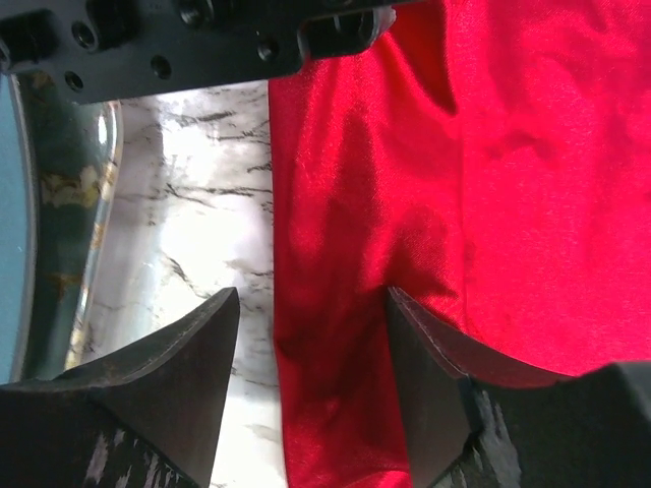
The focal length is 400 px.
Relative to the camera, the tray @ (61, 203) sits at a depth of 14.3 centimeters.
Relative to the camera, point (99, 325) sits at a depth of 15.3 centimeters.
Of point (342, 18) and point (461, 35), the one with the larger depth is point (461, 35).
